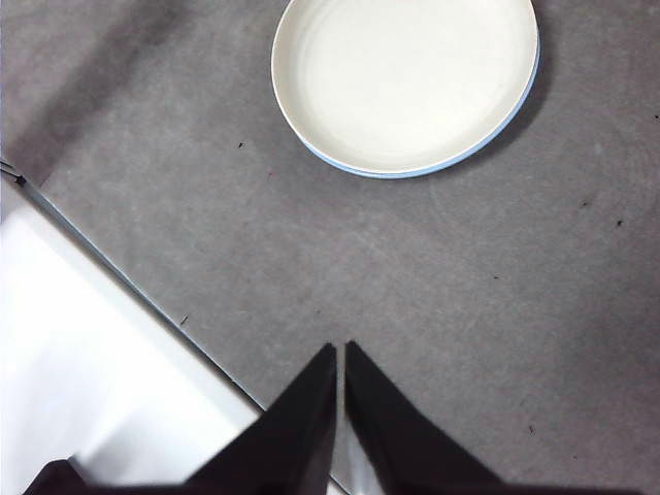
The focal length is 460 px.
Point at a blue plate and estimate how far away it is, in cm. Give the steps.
Pixel: (522, 98)
Edge pixels: (273, 89), (530, 89)
Size in the image = 530 - 273 = 257 px
Physical size ~ 19.6 cm
Distance from the camera = focal length * physical size / size in the image = 460 * 19.6 / 257 = 35.1 cm
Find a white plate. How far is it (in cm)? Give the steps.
Pixel: (404, 78)
Edge pixels: (273, 89), (530, 89)
Size in the image = 530 - 273 = 257 px
Physical size ~ 19.6 cm
Distance from the camera = focal length * physical size / size in the image = 460 * 19.6 / 257 = 35.1 cm
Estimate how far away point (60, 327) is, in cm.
40.5
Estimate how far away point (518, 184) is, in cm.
33.4
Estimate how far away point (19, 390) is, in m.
0.400
